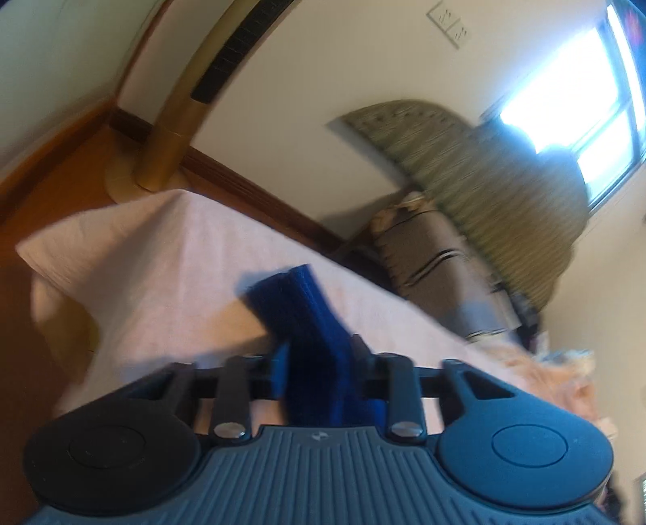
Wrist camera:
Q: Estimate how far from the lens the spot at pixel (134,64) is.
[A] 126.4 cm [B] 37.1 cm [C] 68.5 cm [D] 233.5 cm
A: C
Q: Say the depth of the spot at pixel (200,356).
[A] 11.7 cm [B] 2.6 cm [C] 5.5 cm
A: A
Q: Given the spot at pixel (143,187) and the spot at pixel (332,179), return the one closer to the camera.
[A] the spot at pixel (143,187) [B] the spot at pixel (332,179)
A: A
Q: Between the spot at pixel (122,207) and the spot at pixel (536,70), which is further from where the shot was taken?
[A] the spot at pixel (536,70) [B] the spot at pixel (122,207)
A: A
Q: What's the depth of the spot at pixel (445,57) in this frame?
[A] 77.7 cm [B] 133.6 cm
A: A
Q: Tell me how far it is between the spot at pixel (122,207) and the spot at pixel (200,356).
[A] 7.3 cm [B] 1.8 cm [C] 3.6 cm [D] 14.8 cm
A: D
